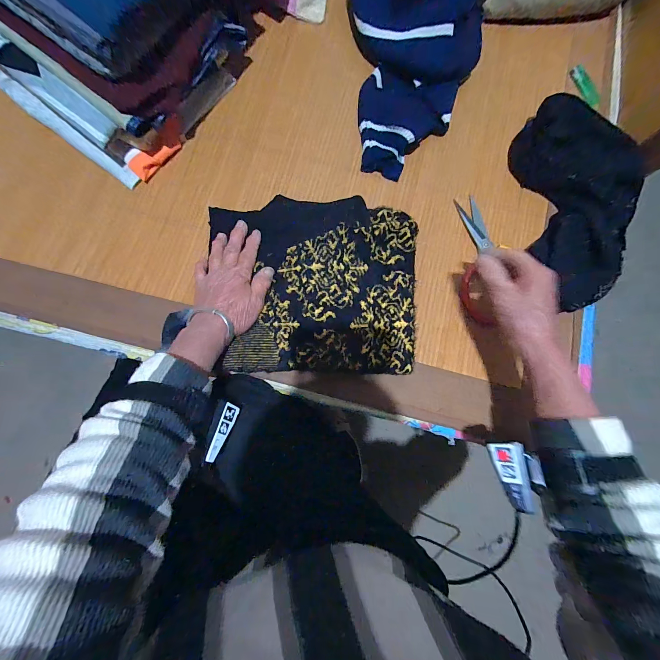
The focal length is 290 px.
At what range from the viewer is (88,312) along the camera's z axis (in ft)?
1.358

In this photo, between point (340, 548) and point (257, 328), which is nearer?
point (340, 548)

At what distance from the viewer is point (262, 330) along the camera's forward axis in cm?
36.6

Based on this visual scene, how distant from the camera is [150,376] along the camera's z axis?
26.8cm

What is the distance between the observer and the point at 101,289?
42.0 centimetres

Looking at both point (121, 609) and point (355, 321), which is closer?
point (121, 609)

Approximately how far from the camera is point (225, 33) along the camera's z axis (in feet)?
1.417

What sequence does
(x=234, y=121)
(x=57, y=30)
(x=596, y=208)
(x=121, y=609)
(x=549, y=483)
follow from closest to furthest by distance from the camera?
(x=121, y=609)
(x=549, y=483)
(x=57, y=30)
(x=596, y=208)
(x=234, y=121)

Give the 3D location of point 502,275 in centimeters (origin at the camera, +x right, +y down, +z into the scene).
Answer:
(19.4, -6.1, 32.7)

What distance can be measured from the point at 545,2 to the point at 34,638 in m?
0.918

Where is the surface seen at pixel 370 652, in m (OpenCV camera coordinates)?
(0.025, 0.202, 0.182)

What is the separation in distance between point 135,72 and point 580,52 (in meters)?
0.705

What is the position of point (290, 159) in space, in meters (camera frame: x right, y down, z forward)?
(-0.064, -0.274, 0.467)

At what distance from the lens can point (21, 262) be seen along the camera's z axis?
418 mm

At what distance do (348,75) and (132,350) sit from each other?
1.797ft

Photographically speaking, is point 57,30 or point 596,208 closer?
point 57,30

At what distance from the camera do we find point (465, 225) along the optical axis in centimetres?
44.3

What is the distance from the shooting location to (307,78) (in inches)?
19.11

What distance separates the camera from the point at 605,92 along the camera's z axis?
48.2 cm

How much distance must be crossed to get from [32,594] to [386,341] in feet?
1.103

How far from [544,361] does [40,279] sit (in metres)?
0.650

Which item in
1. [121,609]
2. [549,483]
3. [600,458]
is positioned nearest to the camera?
[121,609]

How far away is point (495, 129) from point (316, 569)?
25.27 inches
